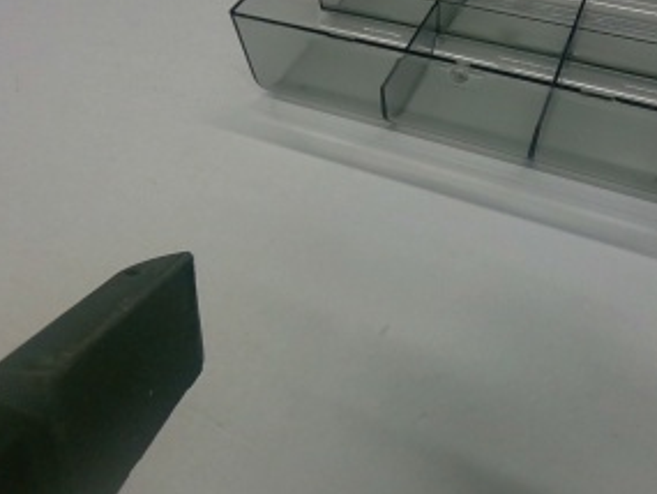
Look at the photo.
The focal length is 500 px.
Q1. Distance of the spot at (282, 40) from the lens? In mm, please. Roughly is fine.
A1. Around 188 mm

Q2. Kindly provide the distance between the spot at (284, 56) and the spot at (282, 40). In mm, please. Roughly is fine.
A2. Around 7 mm

Q3. Which one's further back, the spot at (365, 54) or the spot at (561, 26)?
A3. The spot at (561, 26)

Q4. 60 mm — is the spot at (492, 382) closer than that to the camera? (yes/no)
A4. No

Q5. What's the camera's distance to the spot at (284, 56)? In mm, please. Roughly is fine.
A5. Around 195 mm

Q6. What is the true 3D distance from the spot at (492, 382) to the spot at (561, 26)? In mm, please. Roughly is fine.
A6. Around 179 mm

Q7. Camera distance of the spot at (342, 75)? In mm, please. Roughly is fine.
A7. Around 189 mm

